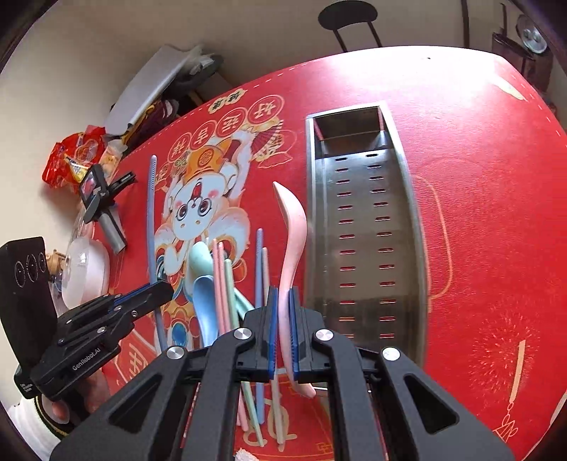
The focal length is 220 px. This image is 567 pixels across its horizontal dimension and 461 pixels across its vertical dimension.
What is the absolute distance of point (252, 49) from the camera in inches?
31.51

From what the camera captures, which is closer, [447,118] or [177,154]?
[447,118]

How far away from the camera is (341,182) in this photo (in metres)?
0.233

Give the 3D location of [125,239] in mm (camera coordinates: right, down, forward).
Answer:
(-343, 8, 389)

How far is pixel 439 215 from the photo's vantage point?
176mm

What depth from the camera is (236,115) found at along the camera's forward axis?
1.215 feet

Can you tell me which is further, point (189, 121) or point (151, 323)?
point (189, 121)

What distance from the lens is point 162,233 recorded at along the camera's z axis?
34.4 centimetres

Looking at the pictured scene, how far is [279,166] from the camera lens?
0.918ft

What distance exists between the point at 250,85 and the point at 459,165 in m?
0.436

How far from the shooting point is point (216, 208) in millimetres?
302

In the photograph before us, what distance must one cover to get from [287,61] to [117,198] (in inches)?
40.51

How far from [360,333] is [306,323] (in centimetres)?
11.6

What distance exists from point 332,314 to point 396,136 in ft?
0.602

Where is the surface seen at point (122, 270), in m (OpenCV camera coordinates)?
(-0.349, 0.074, 0.381)

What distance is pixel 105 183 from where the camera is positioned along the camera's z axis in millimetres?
363

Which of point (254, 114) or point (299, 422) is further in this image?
point (254, 114)

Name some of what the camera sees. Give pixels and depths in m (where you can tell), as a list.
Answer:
- pink spoon [292,227]: 0.131 m
- steel utensil tray [369,234]: 0.202 m
- white lidded bowl [85,270]
